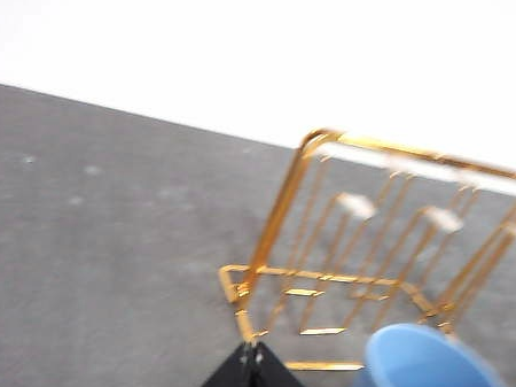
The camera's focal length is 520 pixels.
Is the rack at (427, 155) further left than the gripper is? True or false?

false

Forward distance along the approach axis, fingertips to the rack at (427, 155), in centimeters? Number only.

28.1

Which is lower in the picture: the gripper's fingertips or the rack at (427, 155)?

the gripper's fingertips

